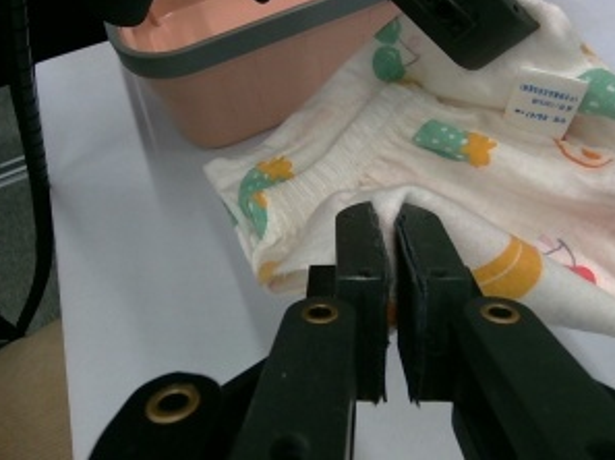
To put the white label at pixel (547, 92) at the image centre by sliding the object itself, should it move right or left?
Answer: Left
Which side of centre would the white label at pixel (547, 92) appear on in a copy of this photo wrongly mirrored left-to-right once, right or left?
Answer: Left
